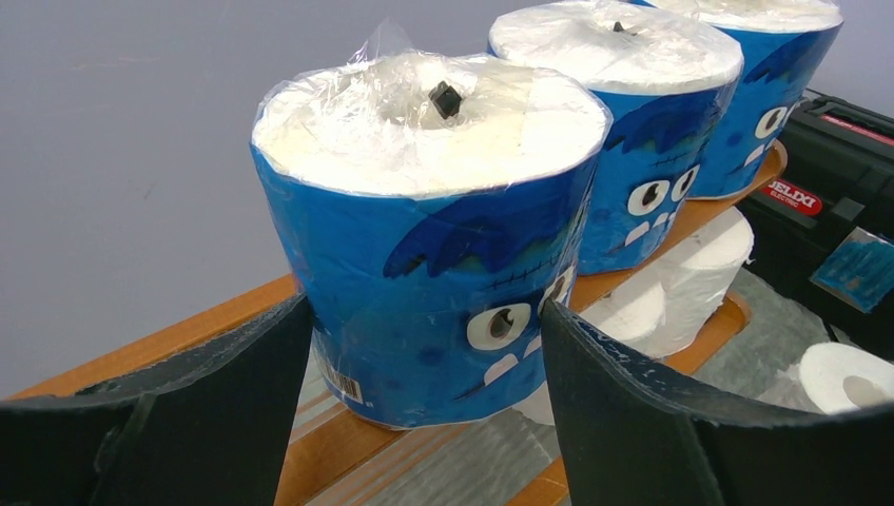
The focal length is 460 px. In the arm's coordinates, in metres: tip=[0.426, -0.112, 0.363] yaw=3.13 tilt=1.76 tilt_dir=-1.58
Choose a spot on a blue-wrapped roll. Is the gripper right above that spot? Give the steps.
Blue-wrapped roll: pixel (783, 31)
Where the gripper would land: (427, 309)
Offset right in the image ≈ 0.165 m
Offset up in the image ≈ 0.133 m
Image right, in the arm's axes = (cos(yaw), sin(yaw)) = (cos(3.13), sin(3.13)) = (-1.000, 0.012)
Image up, in the arm's axes = (-sin(yaw), cos(yaw)) = (-0.012, -1.000)
Move = offset right * image right + offset up * image up = 0.165 * (-1.000, 0.012) + 0.133 * (-0.012, -1.000) = (-0.167, -0.131) m
New position = tip + move = (0.426, -0.112) + (-0.167, -0.131) = (0.259, -0.243) m
Distance to move = sqrt((-0.167)^2 + (-0.131)^2) = 0.212 m
Lined up (within 0.02 m)? 0.212 >= 0.02, so no
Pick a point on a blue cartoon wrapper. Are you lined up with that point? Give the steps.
Blue cartoon wrapper: pixel (426, 190)
Where the gripper would land: (427, 309)
Offset right in the image ≈ 0.001 m
Offset up in the image ≈ -0.020 m, ignoring height (the point only appears above the landing spot because of the viewpoint)
Image right, in the arm's axes = (cos(yaw), sin(yaw)) = (cos(3.13), sin(3.13)) = (-1.000, 0.012)
Image up, in the arm's axes = (-sin(yaw), cos(yaw)) = (-0.012, -1.000)
Move = offset right * image right + offset up * image up = 0.001 * (-1.000, 0.012) + (-0.020) * (-0.012, -1.000) = (-0.001, 0.020) m
New position = tip + move = (0.426, -0.112) + (-0.001, 0.020) = (0.425, -0.092) m
Distance to move = sqrt((-0.001)^2 + 0.020^2) = 0.02002 m
Lined up (within 0.02 m)? 0.02002 >= 0.02, so no
